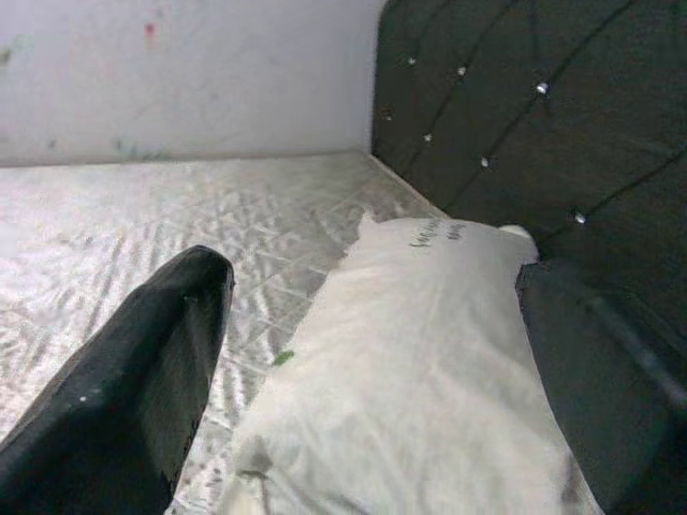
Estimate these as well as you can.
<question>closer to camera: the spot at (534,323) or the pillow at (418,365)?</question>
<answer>That would be the spot at (534,323).</answer>
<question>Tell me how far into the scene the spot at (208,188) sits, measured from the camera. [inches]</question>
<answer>48.4 in, roughly.</answer>
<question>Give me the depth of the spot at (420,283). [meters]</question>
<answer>It's 0.538 m away.</answer>
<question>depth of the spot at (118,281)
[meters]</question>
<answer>0.804 m, roughly.</answer>
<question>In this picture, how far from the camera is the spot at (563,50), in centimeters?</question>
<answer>Its depth is about 73.0 cm.</answer>
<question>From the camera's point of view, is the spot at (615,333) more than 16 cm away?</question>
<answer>Nope.</answer>
